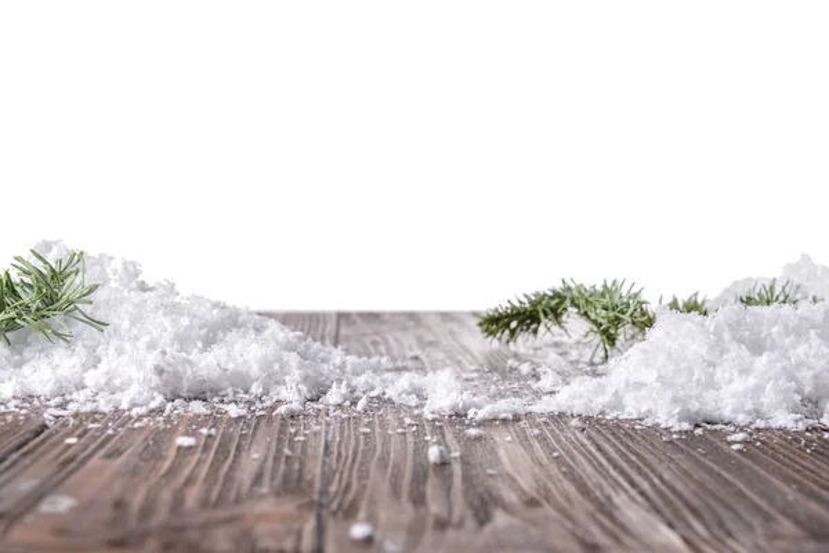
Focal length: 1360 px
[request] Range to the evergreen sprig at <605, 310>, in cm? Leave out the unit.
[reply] 86.0
